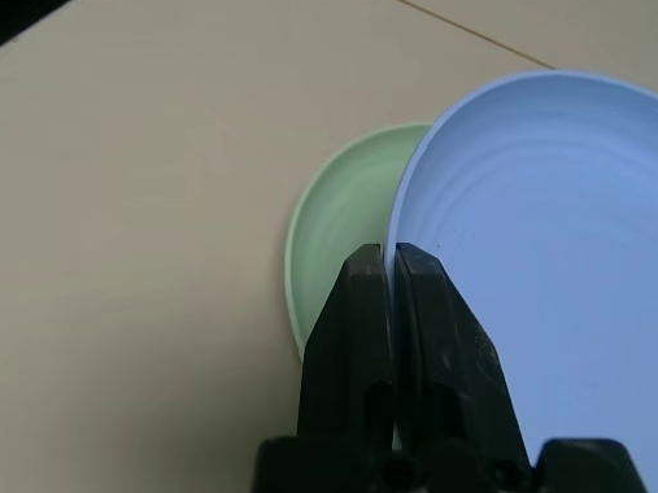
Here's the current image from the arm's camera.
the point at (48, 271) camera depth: 0.20 meters.
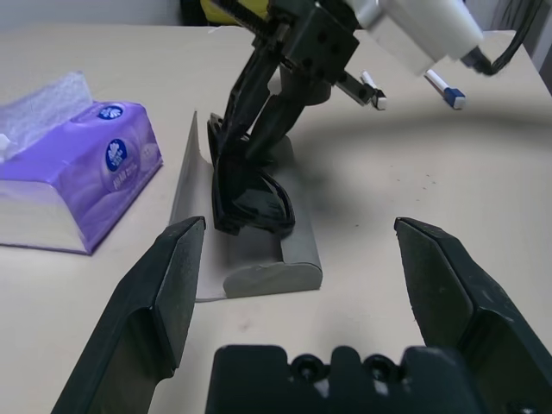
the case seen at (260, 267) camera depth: 0.19 meters.
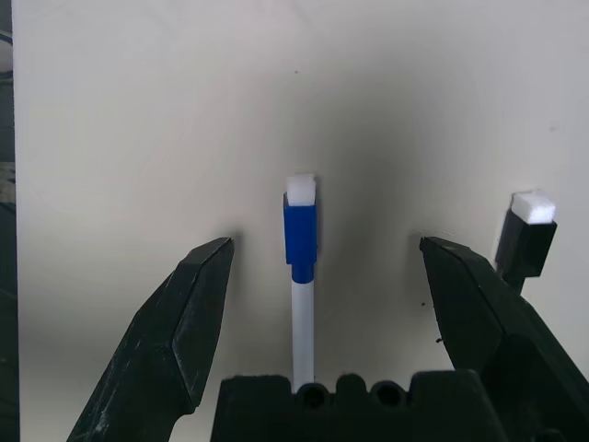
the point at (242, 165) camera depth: 0.13 meters.
